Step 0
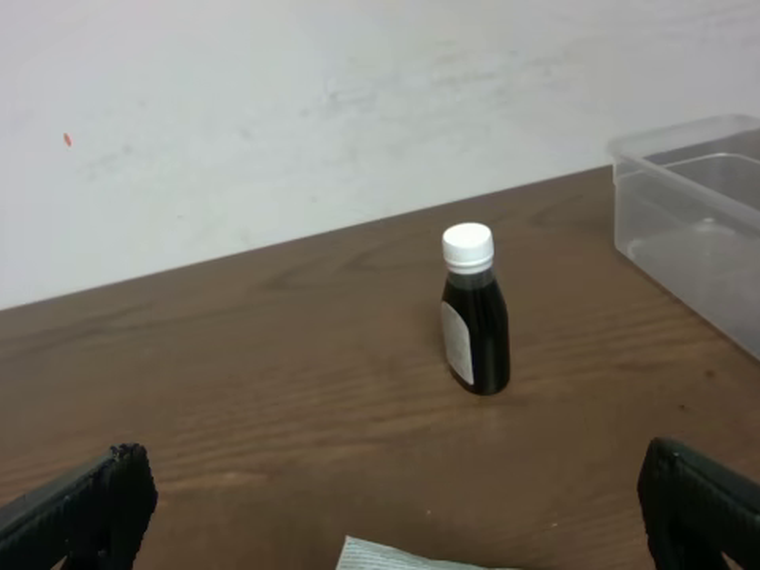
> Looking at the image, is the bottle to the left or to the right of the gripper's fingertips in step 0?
right
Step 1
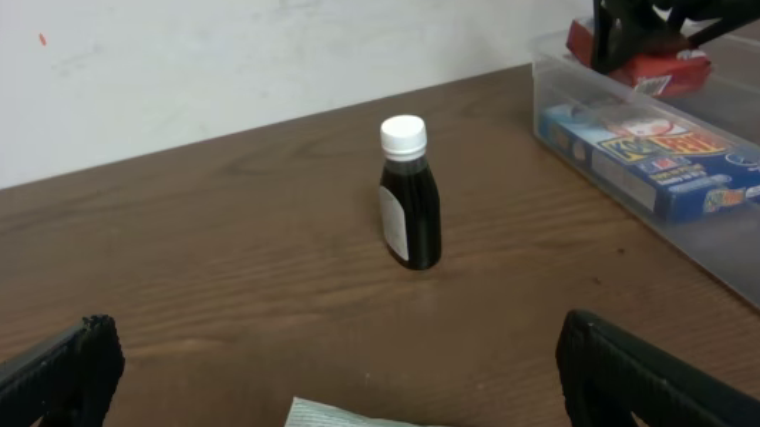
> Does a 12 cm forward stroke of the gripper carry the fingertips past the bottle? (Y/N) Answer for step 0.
N
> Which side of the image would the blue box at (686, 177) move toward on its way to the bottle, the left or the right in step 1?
left
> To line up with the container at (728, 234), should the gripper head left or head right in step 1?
right
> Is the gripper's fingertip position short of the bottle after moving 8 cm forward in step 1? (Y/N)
Y
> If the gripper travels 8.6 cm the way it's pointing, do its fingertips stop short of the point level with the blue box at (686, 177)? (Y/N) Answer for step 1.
Y
